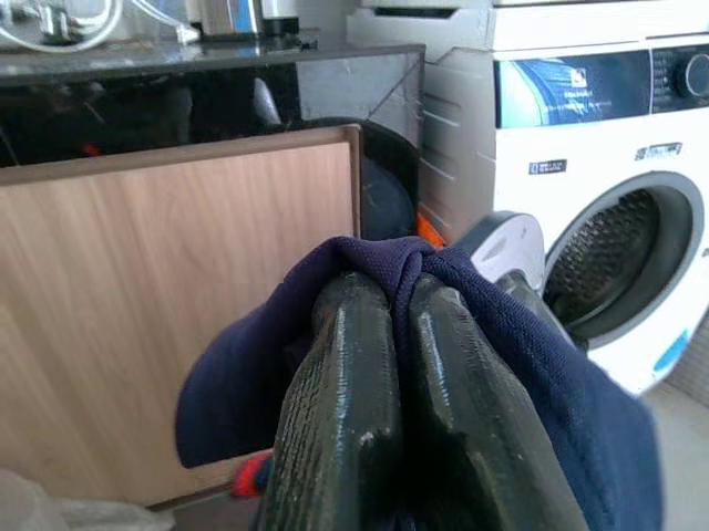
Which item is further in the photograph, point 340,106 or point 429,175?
point 429,175

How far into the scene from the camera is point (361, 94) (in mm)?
566

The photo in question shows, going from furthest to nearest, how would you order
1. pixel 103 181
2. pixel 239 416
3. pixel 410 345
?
pixel 103 181, pixel 239 416, pixel 410 345

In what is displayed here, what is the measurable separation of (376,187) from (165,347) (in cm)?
39.0

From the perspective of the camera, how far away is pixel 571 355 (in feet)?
0.310

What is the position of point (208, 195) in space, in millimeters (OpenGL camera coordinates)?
(-188, 82, -561)

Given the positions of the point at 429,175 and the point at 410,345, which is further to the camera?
the point at 429,175

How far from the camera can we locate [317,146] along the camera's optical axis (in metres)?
0.571

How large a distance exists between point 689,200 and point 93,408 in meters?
0.989

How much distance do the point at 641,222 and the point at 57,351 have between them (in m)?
0.954

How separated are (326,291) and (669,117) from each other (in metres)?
0.676

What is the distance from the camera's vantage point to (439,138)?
662 millimetres

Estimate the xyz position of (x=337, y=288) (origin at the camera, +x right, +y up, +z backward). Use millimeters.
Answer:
(-4, -6, -90)

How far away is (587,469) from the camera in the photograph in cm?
8.7

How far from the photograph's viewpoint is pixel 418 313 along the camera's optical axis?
0.078 m

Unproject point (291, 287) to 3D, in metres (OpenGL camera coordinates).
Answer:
(-0.016, -0.006, -0.105)

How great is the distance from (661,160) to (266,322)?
28.02 inches

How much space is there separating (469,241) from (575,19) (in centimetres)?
31.2

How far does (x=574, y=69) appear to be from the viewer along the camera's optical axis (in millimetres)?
529

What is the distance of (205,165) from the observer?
54.3cm

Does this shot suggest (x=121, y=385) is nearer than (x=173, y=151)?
No

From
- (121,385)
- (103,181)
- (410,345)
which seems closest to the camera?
(410,345)

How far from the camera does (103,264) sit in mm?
571
